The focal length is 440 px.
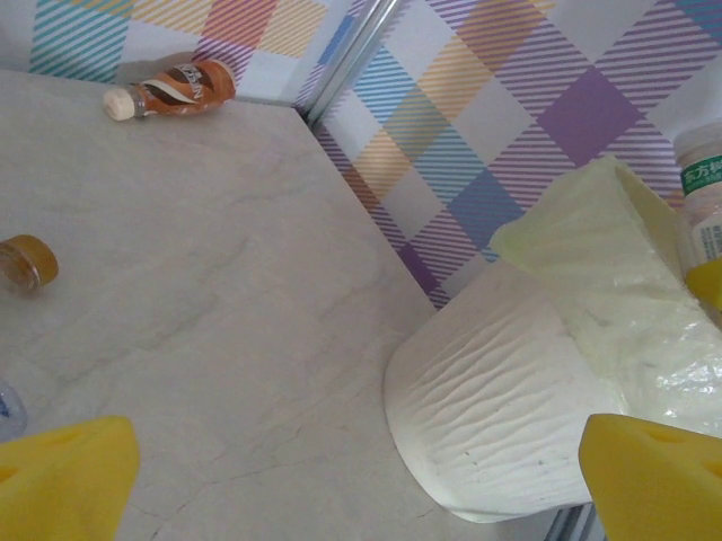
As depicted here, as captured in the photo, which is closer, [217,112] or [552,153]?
[552,153]

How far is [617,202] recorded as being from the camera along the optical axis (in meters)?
0.306

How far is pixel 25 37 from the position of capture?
0.443 meters

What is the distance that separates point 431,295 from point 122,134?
0.494 m

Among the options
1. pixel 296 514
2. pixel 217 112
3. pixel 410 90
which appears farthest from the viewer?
pixel 410 90

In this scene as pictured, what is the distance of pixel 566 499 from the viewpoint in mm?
367

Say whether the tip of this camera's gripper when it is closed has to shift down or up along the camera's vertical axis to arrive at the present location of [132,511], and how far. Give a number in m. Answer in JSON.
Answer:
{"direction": "down", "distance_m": 0.125}

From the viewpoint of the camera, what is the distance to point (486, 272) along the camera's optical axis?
1.380ft

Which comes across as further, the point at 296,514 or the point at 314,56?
the point at 314,56

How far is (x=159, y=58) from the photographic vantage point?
21.40 inches

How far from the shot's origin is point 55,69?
0.484 metres

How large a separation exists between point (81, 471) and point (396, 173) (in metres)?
0.695

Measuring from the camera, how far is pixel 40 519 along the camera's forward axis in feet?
0.215

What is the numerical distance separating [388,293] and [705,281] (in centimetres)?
36.9

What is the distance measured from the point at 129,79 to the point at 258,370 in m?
0.404

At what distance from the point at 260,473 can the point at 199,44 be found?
1.683 ft

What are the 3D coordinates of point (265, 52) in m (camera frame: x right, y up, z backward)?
(-0.128, 0.317, -0.636)

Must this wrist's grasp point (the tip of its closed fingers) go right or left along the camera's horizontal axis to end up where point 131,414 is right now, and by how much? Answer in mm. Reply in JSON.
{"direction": "left", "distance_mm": 167}

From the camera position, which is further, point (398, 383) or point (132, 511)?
point (398, 383)

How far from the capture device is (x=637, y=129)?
20.17 inches

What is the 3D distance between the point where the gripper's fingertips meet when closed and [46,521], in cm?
5.4

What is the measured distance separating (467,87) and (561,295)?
0.419m

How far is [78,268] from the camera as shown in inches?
14.51

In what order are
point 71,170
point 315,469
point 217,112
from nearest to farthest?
point 315,469, point 71,170, point 217,112

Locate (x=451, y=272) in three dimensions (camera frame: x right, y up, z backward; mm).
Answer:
(153, 0, -700)

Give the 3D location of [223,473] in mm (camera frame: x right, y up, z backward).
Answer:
(-101, -156, -340)

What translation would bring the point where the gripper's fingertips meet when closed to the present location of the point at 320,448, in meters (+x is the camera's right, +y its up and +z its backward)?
(-0.031, -0.125, -0.309)
